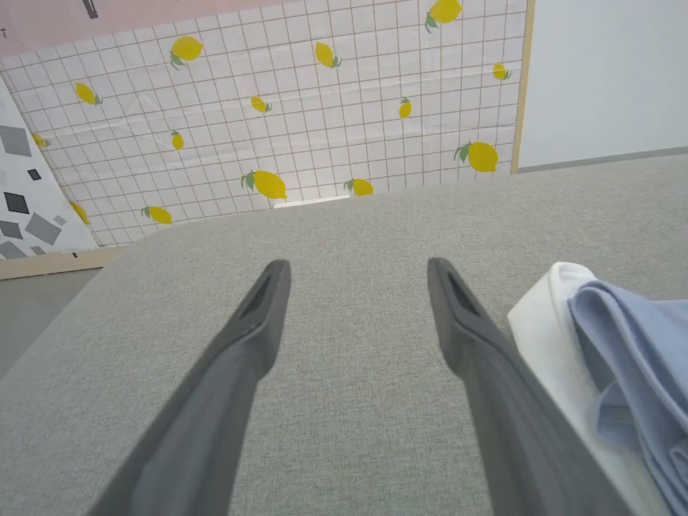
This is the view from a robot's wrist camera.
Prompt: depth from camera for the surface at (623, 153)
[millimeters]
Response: ~1064 millimeters.

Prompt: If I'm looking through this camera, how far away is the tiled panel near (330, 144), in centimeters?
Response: ~87.1 centimeters.

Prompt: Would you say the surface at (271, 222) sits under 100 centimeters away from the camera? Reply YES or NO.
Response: YES.

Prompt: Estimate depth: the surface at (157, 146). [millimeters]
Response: ~861 millimeters.

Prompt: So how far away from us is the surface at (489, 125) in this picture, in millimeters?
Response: ~853 millimeters.

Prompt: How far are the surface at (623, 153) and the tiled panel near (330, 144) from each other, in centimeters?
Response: ~94.0 centimeters.

